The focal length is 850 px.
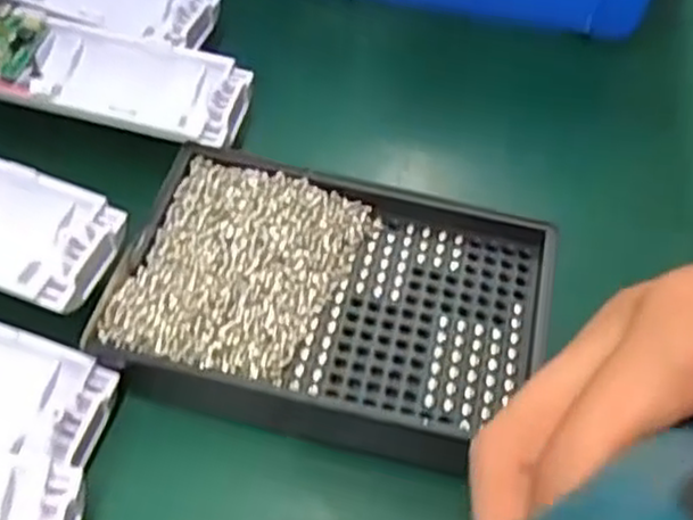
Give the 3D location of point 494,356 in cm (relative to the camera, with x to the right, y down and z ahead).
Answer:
(4.8, 3.1, 27.3)

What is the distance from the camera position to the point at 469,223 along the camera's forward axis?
0.987 feet

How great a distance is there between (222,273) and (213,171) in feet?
0.144

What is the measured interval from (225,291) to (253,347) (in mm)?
20

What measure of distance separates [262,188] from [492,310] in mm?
89

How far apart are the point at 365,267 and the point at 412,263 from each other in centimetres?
1.6

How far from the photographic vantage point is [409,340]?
274 mm

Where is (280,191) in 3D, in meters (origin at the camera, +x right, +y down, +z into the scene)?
(-0.023, -0.024, 0.295)

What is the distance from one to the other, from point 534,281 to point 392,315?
0.173 ft

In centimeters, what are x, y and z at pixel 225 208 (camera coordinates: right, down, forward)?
(-4.1, -1.7, 28.8)

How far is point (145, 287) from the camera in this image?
269 mm

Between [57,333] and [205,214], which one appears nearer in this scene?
[57,333]

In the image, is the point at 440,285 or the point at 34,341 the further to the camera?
the point at 440,285

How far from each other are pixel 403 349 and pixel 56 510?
0.112 meters

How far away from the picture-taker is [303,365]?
0.871ft

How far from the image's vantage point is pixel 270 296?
27.4cm

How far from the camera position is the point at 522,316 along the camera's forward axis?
0.283m

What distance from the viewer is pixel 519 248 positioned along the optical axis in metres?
0.298

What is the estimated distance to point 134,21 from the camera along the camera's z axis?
34.9 cm

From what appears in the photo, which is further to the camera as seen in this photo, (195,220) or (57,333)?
(195,220)

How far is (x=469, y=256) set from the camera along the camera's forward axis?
0.969ft
